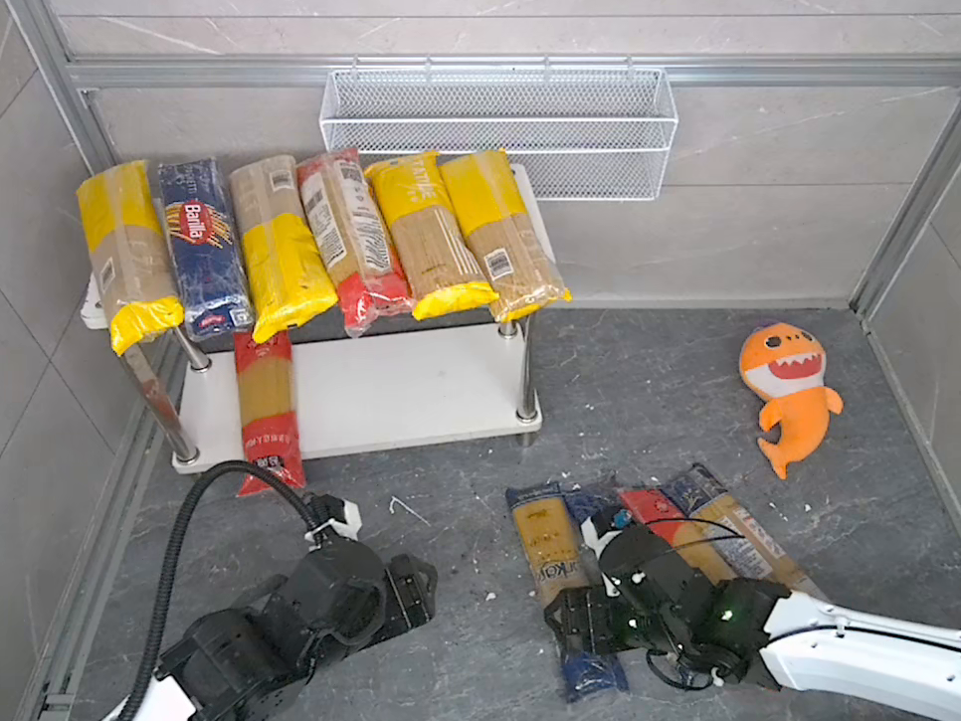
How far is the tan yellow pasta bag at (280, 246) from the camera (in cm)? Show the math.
True span ≈ 8.4 cm
Endpoints: (240, 255), (319, 238)
Span in pixels = √((319 − 240)² + (255 − 238)²) = 81 px
Focal length ≈ 730 px
Depth = focal length × true span ÷ span in pixels = 730 × 8.4 ÷ 81 = 75.7 cm
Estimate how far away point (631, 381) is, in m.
1.137
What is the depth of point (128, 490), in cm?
103.2
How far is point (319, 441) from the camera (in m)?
0.979
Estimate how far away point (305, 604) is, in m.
0.554
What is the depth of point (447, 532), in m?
0.966
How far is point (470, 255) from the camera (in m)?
0.751
